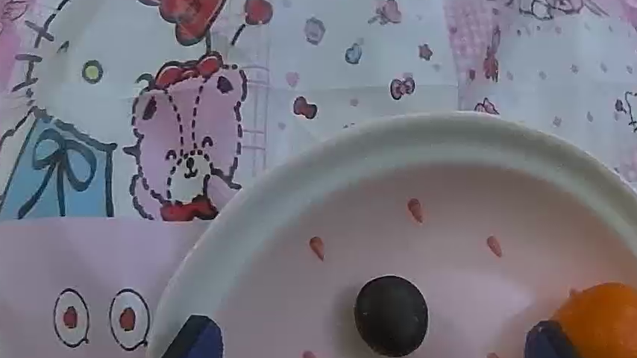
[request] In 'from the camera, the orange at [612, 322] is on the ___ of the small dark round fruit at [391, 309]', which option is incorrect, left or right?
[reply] left
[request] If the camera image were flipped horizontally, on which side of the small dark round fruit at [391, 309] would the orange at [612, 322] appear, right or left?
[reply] left
